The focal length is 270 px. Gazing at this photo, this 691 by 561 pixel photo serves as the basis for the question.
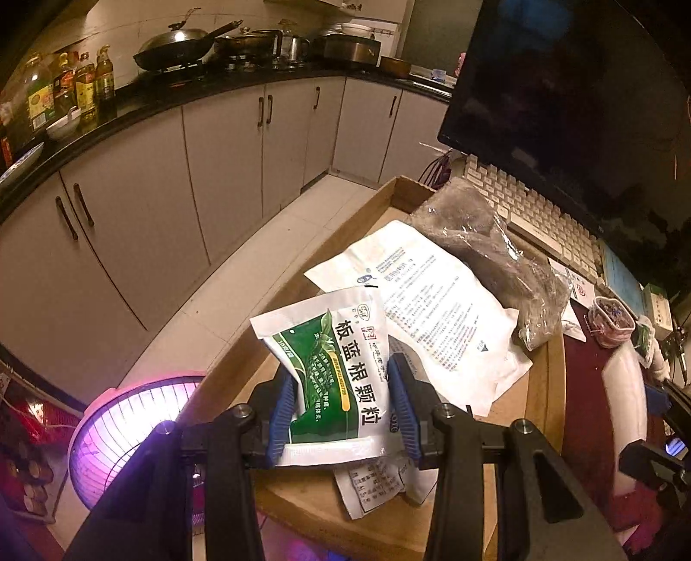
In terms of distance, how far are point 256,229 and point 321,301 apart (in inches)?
48.61

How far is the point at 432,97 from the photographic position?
3.705 feet

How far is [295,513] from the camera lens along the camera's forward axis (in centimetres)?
10.0

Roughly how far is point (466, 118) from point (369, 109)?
1.28m

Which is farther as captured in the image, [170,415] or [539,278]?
[170,415]

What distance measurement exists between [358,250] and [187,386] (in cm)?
28.7

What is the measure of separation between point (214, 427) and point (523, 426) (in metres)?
0.10

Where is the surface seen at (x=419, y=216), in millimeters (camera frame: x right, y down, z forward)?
(68, -68, 229)

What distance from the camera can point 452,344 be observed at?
0.15 metres

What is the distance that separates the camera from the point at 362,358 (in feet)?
0.37

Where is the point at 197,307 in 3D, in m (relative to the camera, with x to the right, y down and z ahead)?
(-0.592, 0.065, 0.951)

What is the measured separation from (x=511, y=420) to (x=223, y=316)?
1.00m

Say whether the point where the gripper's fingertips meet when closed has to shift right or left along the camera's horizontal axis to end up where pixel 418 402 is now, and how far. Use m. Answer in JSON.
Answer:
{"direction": "right", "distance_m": 0.025}

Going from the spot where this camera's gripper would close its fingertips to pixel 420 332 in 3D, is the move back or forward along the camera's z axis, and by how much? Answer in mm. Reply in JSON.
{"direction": "forward", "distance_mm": 24}

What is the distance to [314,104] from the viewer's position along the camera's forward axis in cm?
110.0

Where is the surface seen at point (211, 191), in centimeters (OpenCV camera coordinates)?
(-47.4, -35.3, 81.2)

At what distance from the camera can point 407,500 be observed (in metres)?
0.11

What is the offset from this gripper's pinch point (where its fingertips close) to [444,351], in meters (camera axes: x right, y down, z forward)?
(0.061, 0.002, 0.020)

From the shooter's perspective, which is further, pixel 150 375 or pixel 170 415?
pixel 150 375

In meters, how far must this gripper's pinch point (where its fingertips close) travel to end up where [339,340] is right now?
0.02

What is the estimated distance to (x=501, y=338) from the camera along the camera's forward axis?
168 mm

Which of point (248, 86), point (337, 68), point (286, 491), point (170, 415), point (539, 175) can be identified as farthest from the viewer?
point (337, 68)

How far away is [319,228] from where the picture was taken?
1.36m

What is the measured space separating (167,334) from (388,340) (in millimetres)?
1013

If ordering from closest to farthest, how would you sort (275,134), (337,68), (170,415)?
(170,415), (275,134), (337,68)

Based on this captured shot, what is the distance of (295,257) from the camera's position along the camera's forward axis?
120.7 cm

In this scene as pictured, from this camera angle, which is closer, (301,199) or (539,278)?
(539,278)
